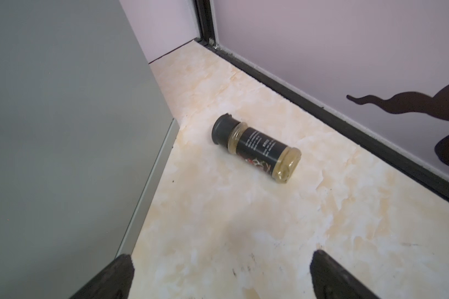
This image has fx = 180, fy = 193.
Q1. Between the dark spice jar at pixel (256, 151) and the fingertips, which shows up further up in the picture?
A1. the dark spice jar at pixel (256, 151)

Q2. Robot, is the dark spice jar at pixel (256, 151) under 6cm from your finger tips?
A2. no

